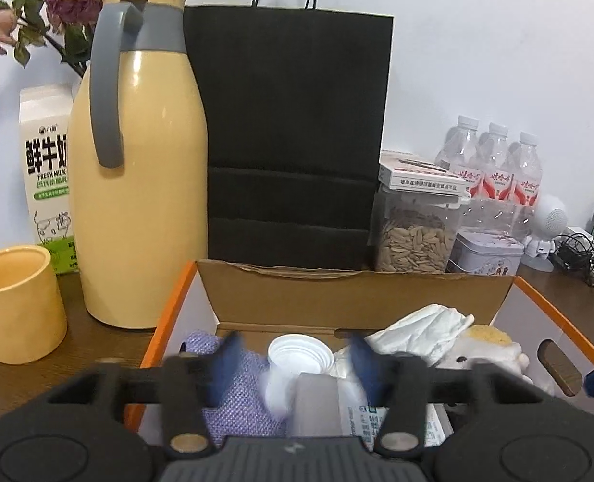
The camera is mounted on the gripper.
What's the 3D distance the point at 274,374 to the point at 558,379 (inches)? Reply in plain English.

Taking depth into account, the point at 274,374 and the point at 558,379 are 9.8 inches apart.

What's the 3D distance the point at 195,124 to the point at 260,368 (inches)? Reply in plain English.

Taking depth into account, the point at 195,124 and the point at 260,368 are 8.2 inches apart.

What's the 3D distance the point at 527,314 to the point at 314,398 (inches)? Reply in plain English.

Taking depth into account, the point at 527,314 and the point at 314,398 are 10.1 inches apart.

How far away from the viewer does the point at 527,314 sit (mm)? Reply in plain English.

From where the picture was taken, the point at 527,314 is about 295 millimetres away.

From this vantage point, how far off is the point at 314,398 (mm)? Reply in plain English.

From the lens, the point at 314,398 is about 161 millimetres away.

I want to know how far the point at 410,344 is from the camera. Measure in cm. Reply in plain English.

The depth of the point at 410,344 is 21.7 centimetres.

